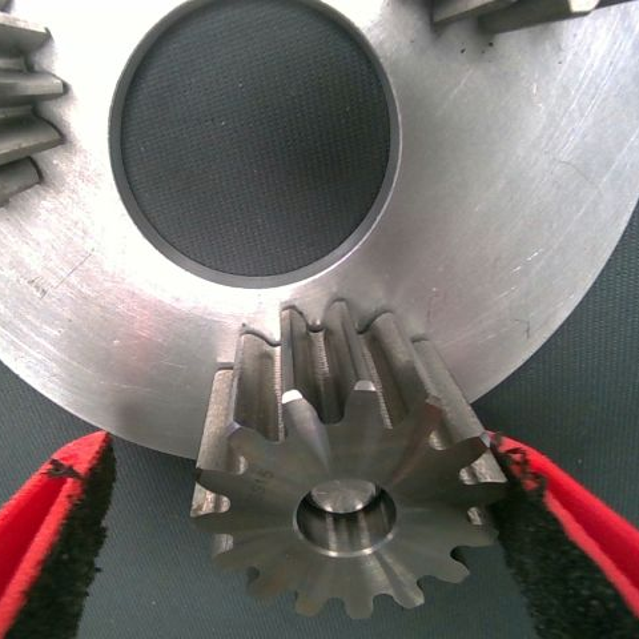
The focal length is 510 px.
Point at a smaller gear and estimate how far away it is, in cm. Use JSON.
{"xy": [348, 469], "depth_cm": 7.7}
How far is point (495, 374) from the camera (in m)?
0.108
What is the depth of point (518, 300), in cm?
10.1
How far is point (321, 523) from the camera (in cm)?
8.7
